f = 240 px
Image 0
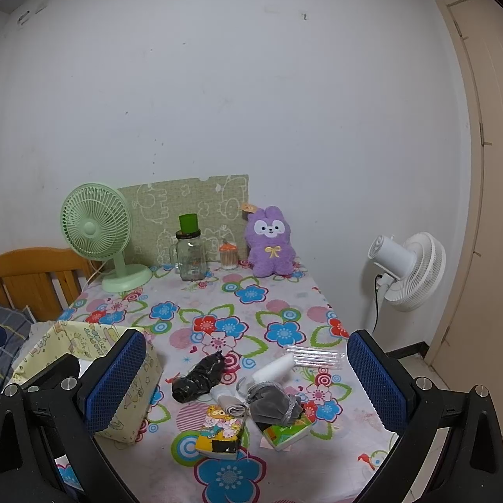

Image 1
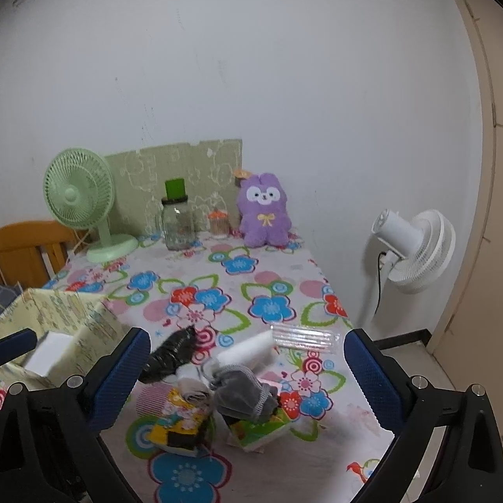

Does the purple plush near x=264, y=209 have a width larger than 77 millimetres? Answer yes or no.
yes
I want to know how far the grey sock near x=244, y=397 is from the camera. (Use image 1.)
181 millimetres
